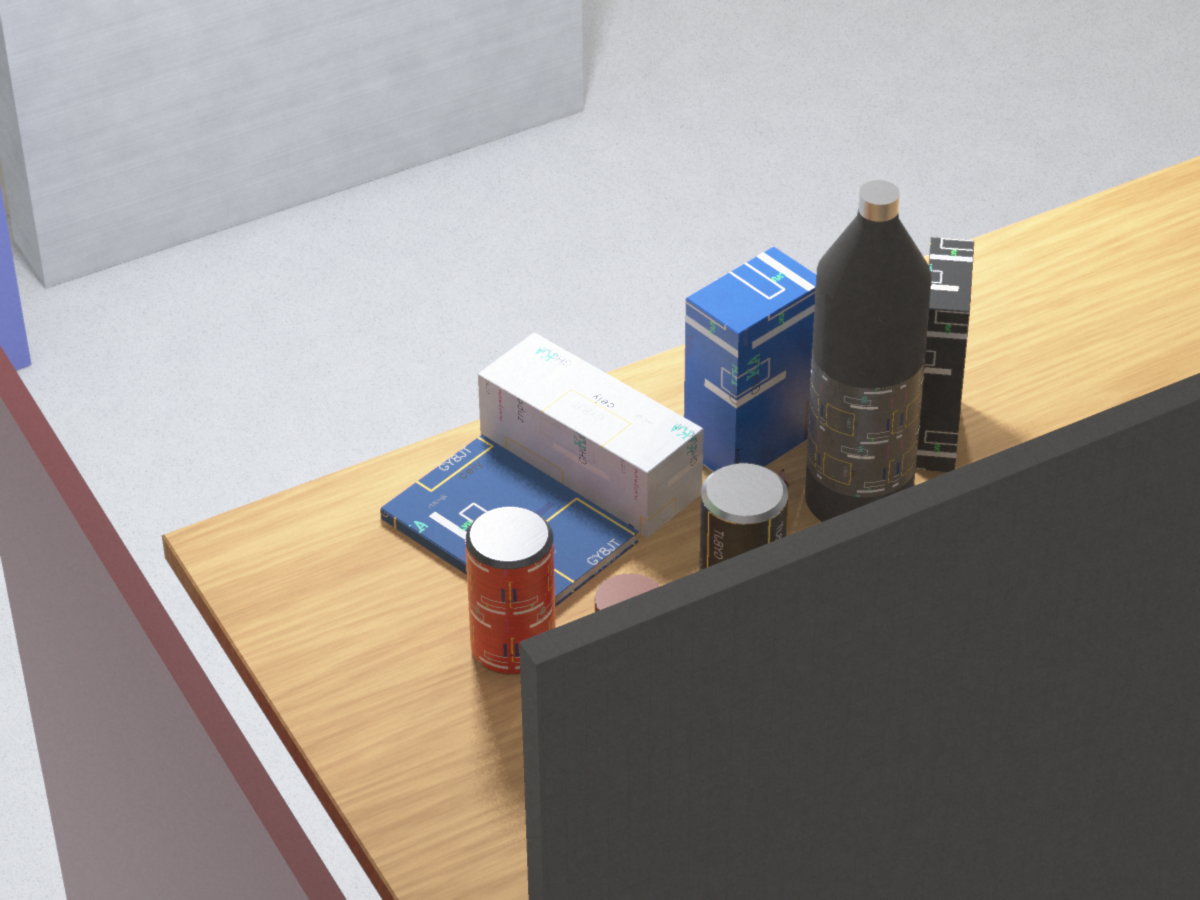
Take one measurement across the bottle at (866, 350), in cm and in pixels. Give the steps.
Actual size ≈ 8.6 cm
Opposite edges: (812, 348), (924, 354)
Size in the image = √((924 − 812)² + (354 − 348)²) = 112 px
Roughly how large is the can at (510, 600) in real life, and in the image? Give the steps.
Actual size ≈ 13.2 cm
Opposite edges: (508, 507), (512, 674)
Size in the image = √((512 − 508)² + (674 − 507)²) = 167 px
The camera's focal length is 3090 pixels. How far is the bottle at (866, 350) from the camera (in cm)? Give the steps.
Distance from the camera = focal length × actual size / size in the image = 3090 × 8.6 / 112 = 237.3 cm
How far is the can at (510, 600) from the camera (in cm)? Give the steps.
Distance from the camera = focal length × actual size / size in the image = 3090 × 13.2 / 167 = 244.2 cm
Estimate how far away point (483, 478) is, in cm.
251.2
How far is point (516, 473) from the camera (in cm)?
251.6
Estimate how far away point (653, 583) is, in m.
2.397
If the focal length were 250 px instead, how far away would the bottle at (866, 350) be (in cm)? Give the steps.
Distance from the camera = focal length × actual size / size in the image = 250 × 8.6 / 112 = 19.2 cm
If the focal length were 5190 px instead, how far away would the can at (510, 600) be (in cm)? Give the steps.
Distance from the camera = focal length × actual size / size in the image = 5190 × 13.2 / 167 = 410.2 cm
